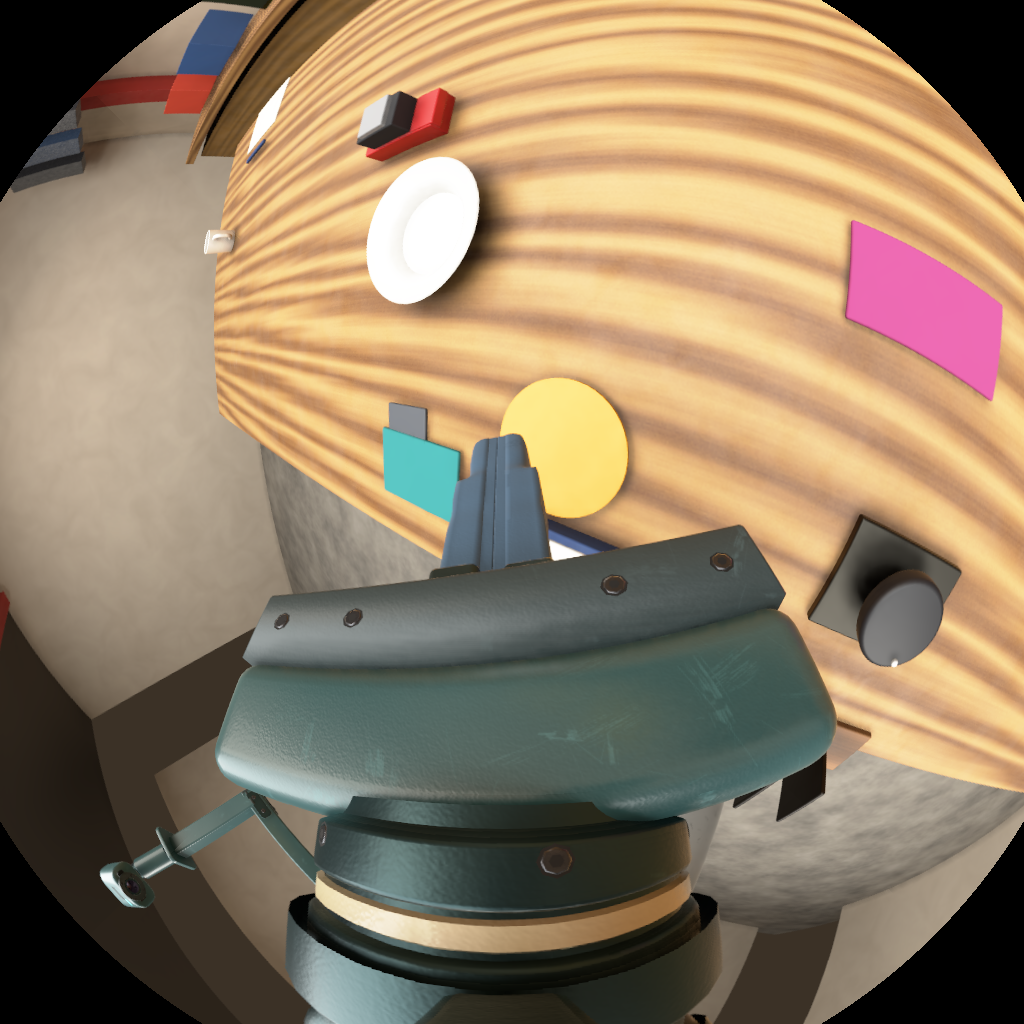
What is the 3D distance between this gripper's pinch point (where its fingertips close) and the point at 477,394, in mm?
175

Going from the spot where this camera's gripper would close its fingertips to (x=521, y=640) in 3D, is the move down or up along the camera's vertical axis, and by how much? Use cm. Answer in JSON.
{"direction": "down", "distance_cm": 4.4}

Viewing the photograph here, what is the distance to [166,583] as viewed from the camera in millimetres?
2261

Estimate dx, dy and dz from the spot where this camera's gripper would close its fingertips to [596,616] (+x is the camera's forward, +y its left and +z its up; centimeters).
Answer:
(-9.5, -1.7, -4.0)

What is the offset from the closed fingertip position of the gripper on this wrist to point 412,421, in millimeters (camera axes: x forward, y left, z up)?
(205, 99, 70)

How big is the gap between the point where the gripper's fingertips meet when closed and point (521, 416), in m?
0.138

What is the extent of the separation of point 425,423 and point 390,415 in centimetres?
5.7

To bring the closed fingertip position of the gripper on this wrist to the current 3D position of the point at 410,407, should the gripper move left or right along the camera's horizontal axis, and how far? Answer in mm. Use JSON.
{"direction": "left", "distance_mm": 101}

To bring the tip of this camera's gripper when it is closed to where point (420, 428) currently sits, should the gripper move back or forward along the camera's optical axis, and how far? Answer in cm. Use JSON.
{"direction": "forward", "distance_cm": 20.1}

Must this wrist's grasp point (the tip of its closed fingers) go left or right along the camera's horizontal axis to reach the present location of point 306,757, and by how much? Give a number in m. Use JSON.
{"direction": "left", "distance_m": 0.029}

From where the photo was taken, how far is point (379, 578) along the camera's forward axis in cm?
211.0

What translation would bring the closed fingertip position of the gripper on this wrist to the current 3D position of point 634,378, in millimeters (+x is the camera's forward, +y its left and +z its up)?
(74, -87, 68)

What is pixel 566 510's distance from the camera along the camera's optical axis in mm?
284

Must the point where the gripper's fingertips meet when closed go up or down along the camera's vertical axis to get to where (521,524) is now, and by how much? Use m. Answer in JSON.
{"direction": "down", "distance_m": 0.027}

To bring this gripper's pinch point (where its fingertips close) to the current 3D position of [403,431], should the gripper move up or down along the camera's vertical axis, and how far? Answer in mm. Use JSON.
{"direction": "up", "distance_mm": 63}

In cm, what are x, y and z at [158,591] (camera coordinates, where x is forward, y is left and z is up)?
(219.0, 336.2, -75.6)

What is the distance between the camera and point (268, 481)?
295.4 cm

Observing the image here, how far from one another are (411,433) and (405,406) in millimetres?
29

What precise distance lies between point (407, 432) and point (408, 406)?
0.028 meters

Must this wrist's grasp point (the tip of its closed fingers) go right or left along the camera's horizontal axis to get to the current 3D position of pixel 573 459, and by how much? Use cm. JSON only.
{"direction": "right", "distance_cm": 5.0}
